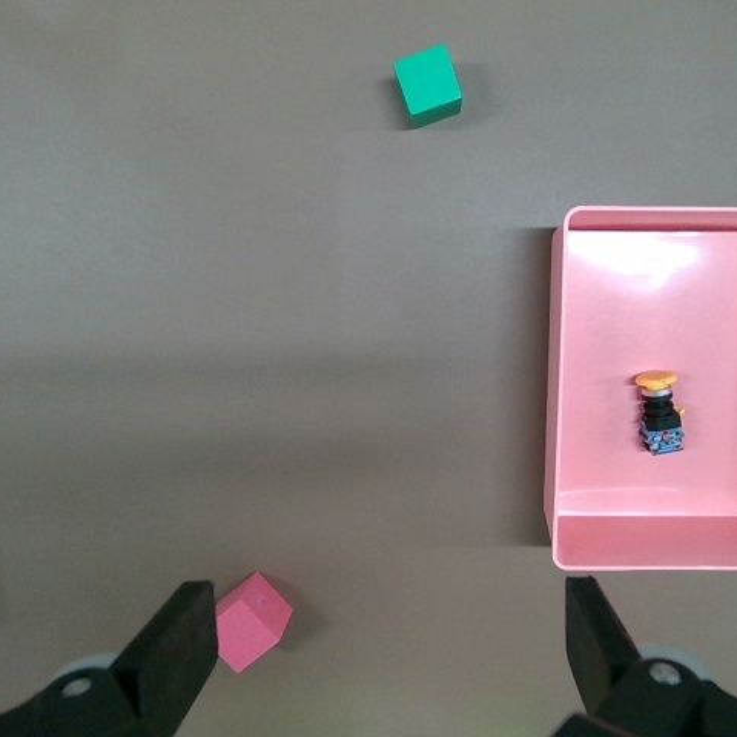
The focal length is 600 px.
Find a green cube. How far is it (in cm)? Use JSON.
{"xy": [429, 80], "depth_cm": 52.2}
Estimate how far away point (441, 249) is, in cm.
59.4
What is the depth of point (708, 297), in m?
0.60
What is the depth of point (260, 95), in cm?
57.4
